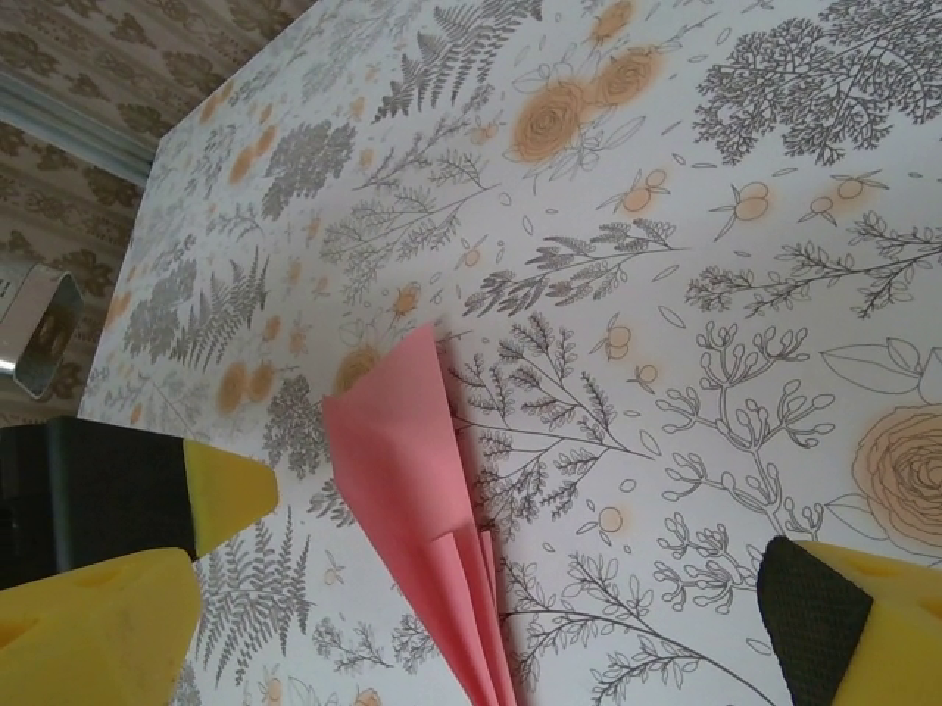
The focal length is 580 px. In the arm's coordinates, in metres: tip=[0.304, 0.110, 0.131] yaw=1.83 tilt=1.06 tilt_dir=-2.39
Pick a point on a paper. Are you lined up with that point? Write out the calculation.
Paper: at (390, 433)
Spot straight below the gripper: (727, 589)
Offset right in the image ≈ -0.144 m
Offset up in the image ≈ 0.077 m
Image right, in the arm's axes = (cos(yaw), sin(yaw)) = (cos(1.83), sin(1.83)) = (-0.256, 0.967)
Image up, in the arm's axes = (-sin(yaw), cos(yaw)) = (-0.967, -0.256)
Move = offset right × image right + offset up × image up = -0.144 × (-0.256, 0.967) + 0.077 × (-0.967, -0.256) = (-0.038, -0.159) m
Goal = tip + move = (0.304, 0.110) + (-0.038, -0.159) = (0.266, -0.049) m
Length of the move = √((-0.038)² + (-0.159)²) = 0.163 m
Lined up (within 0.02 m)? 0.163 ≥ 0.02, so no
